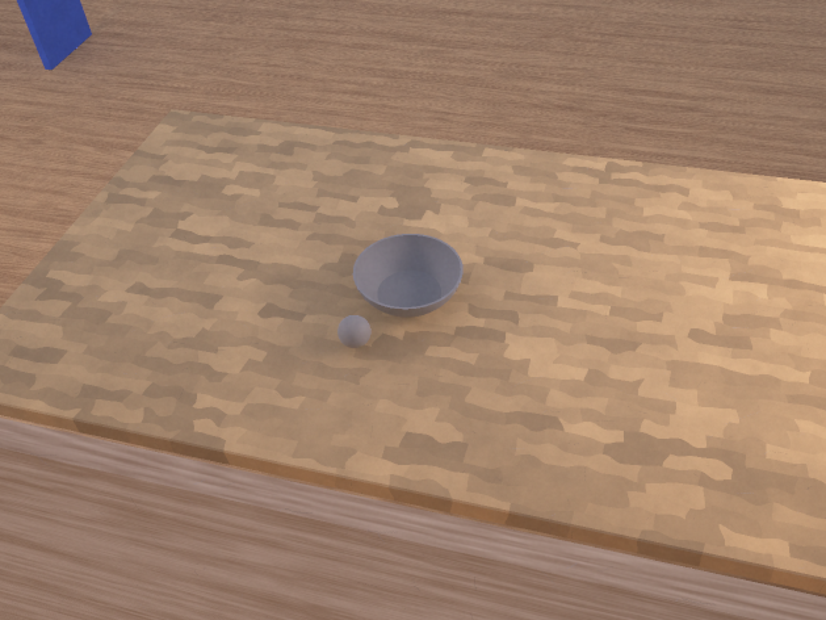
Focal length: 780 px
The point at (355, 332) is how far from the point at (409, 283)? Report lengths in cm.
14
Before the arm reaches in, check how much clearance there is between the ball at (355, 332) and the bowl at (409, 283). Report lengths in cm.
2
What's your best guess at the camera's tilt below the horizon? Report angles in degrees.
46
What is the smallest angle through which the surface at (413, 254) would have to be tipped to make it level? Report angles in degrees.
54
